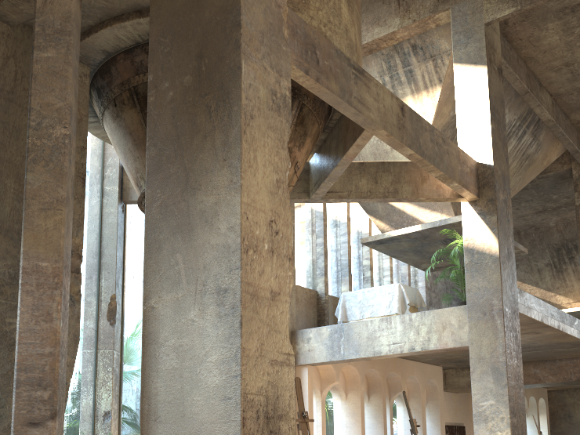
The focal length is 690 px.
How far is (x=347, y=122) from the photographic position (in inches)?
392

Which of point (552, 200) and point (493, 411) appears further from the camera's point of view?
point (552, 200)

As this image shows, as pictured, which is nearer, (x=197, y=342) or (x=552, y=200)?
(x=197, y=342)

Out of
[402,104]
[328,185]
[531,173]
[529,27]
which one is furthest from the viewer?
[531,173]

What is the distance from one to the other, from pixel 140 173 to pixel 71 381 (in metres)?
36.6

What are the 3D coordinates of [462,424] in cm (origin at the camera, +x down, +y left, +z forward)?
(601, -506, 1942)

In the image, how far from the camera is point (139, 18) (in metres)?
8.17

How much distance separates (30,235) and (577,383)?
1561cm

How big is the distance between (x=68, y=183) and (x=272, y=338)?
7.10ft

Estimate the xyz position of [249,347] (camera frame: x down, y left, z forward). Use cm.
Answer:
(94, 29, 493)

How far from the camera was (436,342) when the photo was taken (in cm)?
1177

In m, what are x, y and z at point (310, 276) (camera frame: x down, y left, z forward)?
(4.47, -1.58, 52.69)

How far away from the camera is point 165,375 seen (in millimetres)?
5275

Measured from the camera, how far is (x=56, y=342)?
5311 millimetres

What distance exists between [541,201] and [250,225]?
17188 mm

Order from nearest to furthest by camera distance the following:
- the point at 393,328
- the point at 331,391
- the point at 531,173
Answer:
the point at 393,328 < the point at 531,173 < the point at 331,391

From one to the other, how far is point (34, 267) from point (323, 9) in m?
5.01

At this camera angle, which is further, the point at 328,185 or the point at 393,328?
the point at 393,328

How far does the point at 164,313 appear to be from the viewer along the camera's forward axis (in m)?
5.46

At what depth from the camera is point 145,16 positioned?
8160mm

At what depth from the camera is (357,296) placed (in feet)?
45.4

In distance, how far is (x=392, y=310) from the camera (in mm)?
13232

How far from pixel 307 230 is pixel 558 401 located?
29.7 meters
